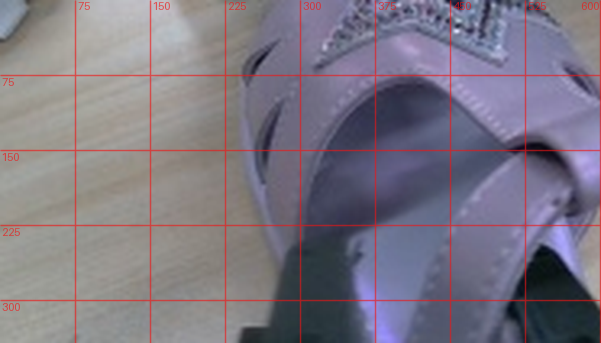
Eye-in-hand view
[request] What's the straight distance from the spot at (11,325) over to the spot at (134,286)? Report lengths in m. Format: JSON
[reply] {"answer_m": 0.025}
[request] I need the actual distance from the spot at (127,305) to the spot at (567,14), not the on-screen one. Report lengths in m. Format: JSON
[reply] {"answer_m": 0.145}
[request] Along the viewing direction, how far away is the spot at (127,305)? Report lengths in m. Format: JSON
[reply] {"answer_m": 0.145}
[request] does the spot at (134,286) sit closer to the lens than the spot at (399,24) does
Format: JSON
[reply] {"answer": false}
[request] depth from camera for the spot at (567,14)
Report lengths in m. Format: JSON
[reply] {"answer_m": 0.202}
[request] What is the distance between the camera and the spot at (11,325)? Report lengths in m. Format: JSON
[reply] {"answer_m": 0.141}
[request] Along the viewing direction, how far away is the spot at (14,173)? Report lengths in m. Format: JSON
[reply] {"answer_m": 0.161}
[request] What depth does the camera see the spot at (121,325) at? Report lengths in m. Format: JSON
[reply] {"answer_m": 0.142}
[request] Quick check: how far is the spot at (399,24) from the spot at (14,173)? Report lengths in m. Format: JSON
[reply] {"answer_m": 0.093}
